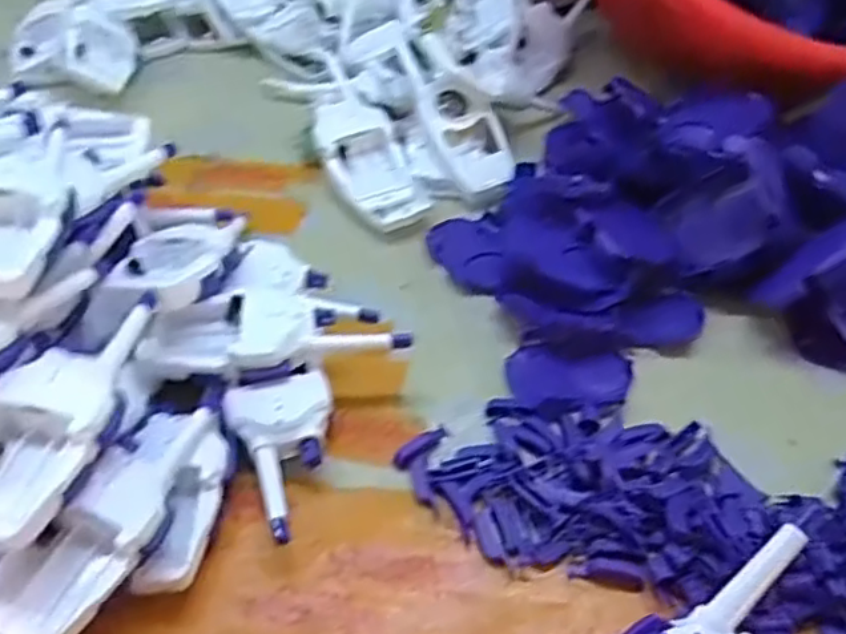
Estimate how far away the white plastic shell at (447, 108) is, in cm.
67.4
